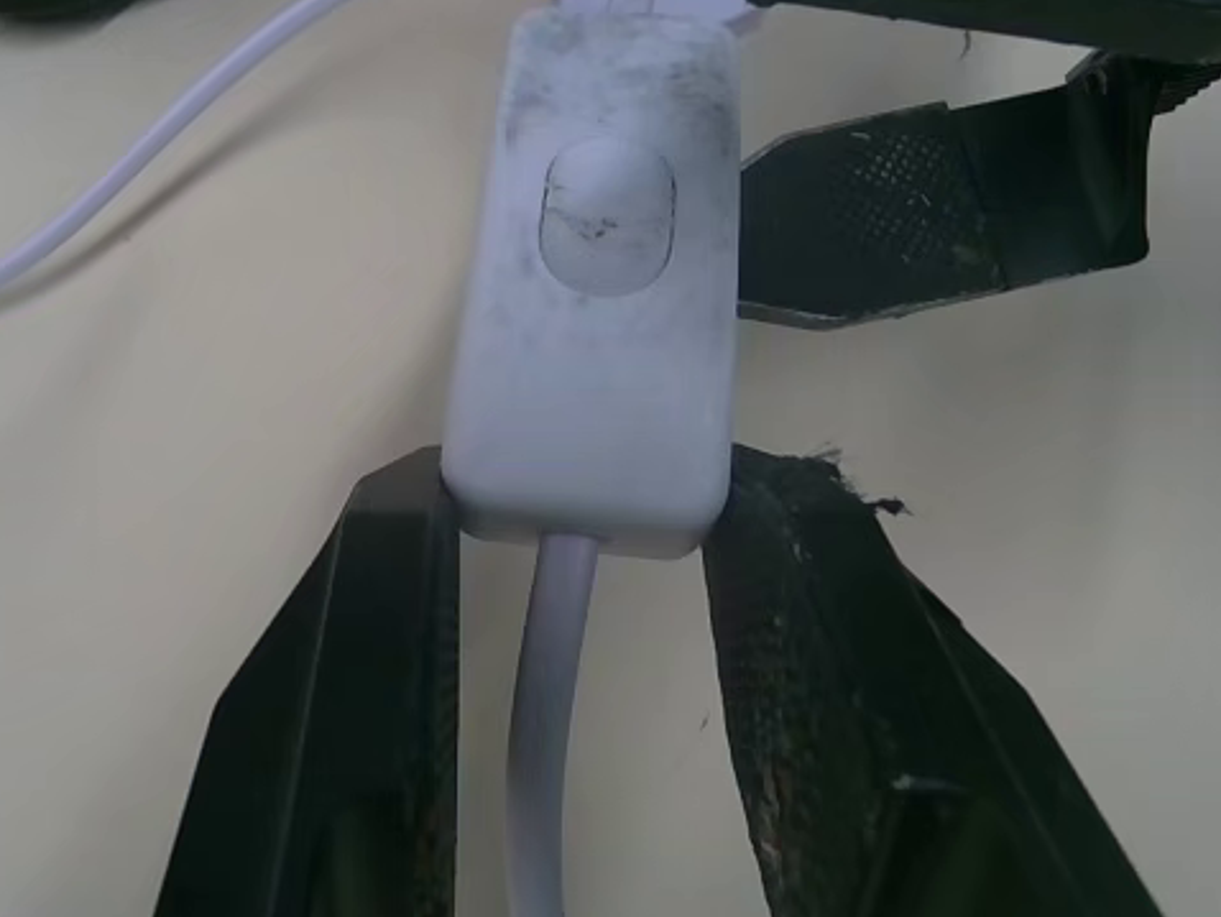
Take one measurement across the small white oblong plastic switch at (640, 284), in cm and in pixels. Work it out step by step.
Physical span ≈ 2.3 cm
Edges: (474, 266), (733, 295)
Span in pixels = √((733 − 474)² + (295 − 266)²) = 261 px
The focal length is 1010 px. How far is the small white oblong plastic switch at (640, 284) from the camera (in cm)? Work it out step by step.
Depth = focal length × physical span ÷ span in pixels = 1010 × 2.3 ÷ 261 = 8.9 cm
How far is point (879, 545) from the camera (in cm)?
7.4
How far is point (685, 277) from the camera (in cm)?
8.7
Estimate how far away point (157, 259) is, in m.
0.22
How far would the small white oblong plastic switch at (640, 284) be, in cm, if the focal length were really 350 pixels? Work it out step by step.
Depth = focal length × physical span ÷ span in pixels = 350 × 2.3 ÷ 261 = 3.1 cm
